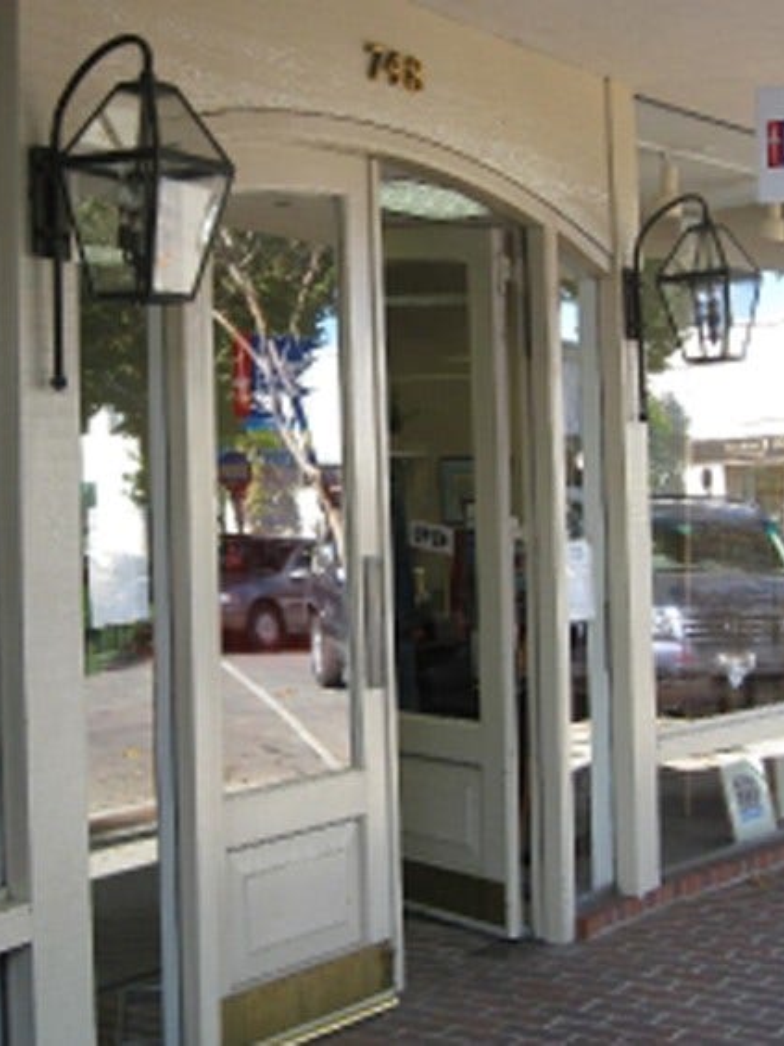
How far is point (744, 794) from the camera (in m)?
6.992
